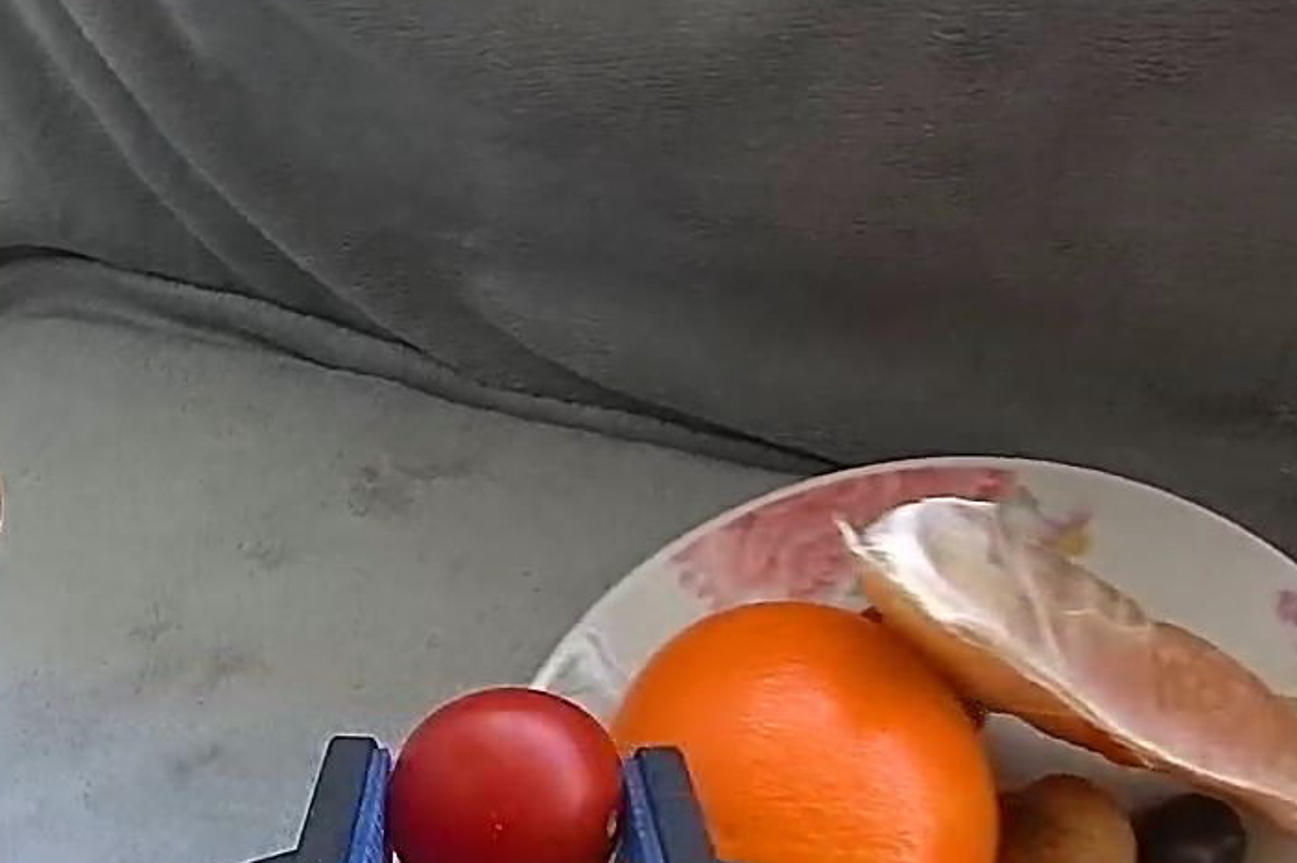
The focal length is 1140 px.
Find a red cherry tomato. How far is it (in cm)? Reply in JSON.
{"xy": [508, 777], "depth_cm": 10.8}
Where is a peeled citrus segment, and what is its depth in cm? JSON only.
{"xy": [1011, 618], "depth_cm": 15.4}
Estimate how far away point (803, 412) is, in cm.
27.1
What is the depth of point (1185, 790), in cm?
17.5
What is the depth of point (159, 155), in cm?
34.5
